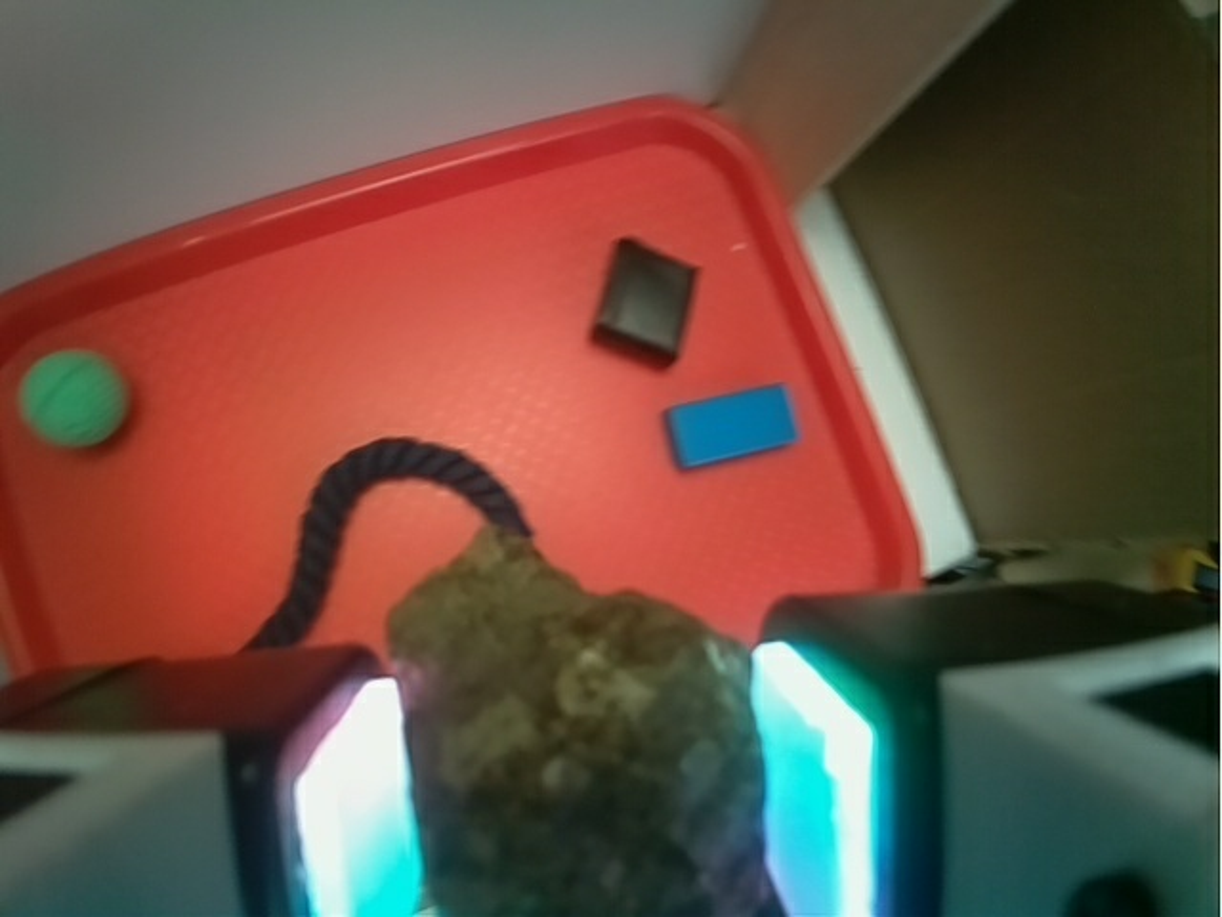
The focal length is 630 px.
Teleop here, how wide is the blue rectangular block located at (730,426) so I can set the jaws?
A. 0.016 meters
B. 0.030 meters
B
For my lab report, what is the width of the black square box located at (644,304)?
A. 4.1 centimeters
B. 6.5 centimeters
A
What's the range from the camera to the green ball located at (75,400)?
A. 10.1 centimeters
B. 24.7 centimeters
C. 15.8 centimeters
B
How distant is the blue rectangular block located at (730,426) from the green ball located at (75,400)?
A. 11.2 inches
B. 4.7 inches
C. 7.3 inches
A
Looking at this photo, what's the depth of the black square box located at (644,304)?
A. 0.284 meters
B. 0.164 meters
A
